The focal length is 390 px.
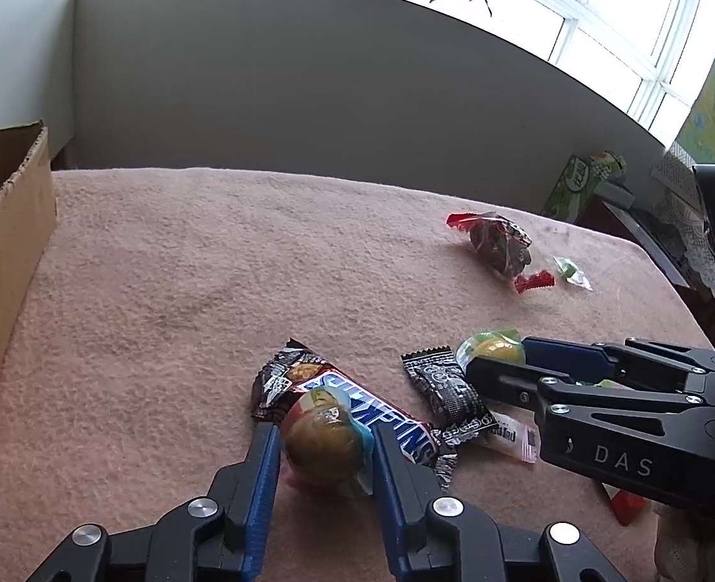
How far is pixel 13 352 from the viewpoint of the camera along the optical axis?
4.72 inches

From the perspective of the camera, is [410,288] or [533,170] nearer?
[410,288]

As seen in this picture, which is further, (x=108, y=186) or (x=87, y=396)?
(x=108, y=186)

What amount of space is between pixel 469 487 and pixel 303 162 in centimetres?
71.1

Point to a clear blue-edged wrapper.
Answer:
(323, 448)

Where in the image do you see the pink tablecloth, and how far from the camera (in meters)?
(180, 291), 0.173 meters

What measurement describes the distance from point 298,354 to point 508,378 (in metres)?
0.09

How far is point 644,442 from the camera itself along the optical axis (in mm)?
84

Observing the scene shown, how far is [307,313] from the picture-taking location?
0.19 metres

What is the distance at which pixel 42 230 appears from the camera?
161 mm

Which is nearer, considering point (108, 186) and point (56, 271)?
point (56, 271)

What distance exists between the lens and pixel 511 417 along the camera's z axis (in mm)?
176

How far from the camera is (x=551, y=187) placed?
93.4 cm

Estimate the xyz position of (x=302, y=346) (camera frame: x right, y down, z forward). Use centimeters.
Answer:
(-2.4, 2.4, 16.8)

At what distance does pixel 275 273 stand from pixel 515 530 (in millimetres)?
167

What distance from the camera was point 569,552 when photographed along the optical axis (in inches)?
2.20

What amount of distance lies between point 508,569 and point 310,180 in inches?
10.92

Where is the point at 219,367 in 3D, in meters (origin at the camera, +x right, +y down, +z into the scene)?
(-0.057, 0.031, 0.151)

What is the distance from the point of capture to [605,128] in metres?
0.82
